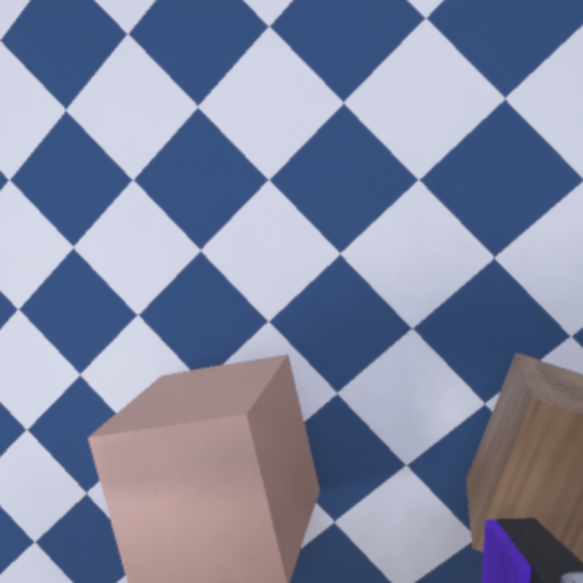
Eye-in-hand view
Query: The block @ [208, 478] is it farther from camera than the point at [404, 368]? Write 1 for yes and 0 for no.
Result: 0
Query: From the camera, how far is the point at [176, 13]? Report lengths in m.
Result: Approximately 0.217 m.
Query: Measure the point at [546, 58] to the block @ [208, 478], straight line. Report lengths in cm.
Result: roughly 13.5 cm
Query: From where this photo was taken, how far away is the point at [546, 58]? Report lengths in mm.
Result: The depth is 204 mm.
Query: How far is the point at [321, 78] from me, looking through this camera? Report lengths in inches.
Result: Approximately 8.4 in.
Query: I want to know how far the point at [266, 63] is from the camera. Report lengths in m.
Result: I'd estimate 0.216 m.
